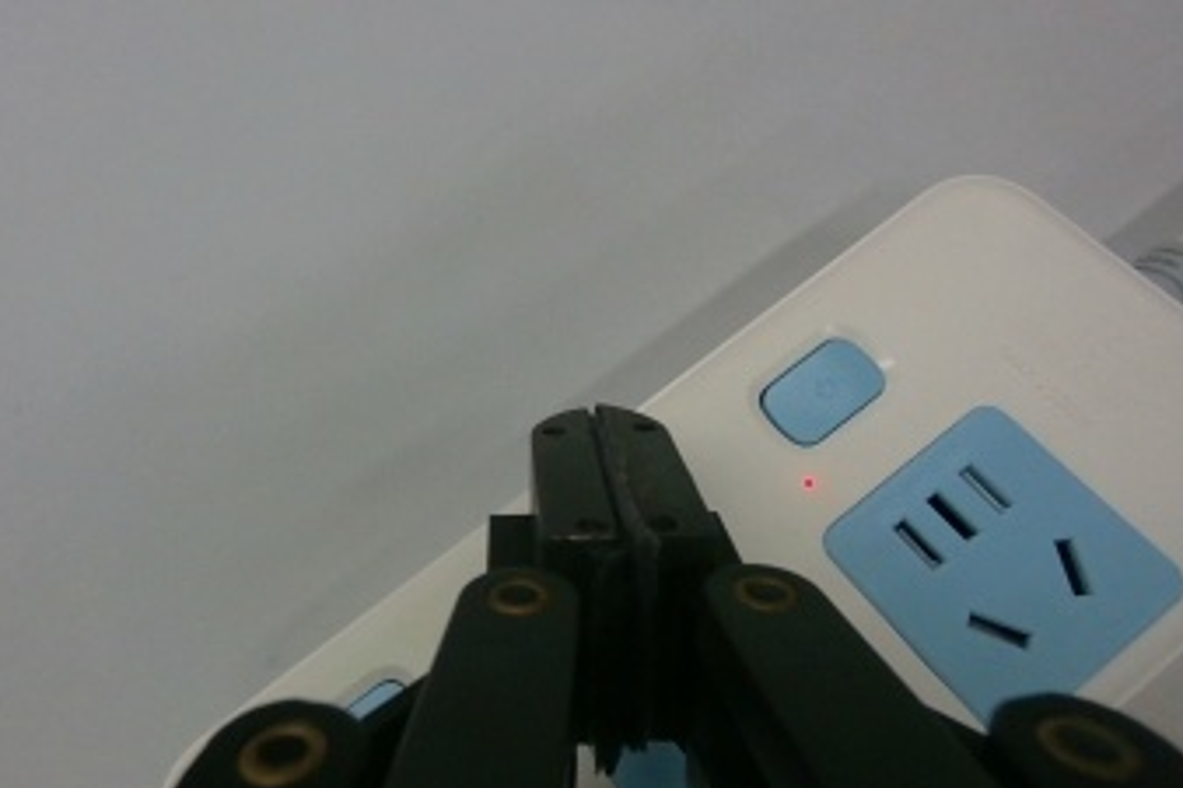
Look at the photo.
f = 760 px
Were the blue socket swapped with the blue button at (820, 386), would the blue socket move toward the right side of the frame? no
Splitting the photo down the middle, which half would be safe to throw away if the blue button at (820, 386) is needed, left or right? left
When the blue socket is dragged toward the photo's centre, which side of it trails, left or right? right
Sorting detections by x descending, would the strip come before or after an object sitting exactly at the image centre? before
Which direction, left or right, would you tug the strip to get it nearer the middle of the image? left
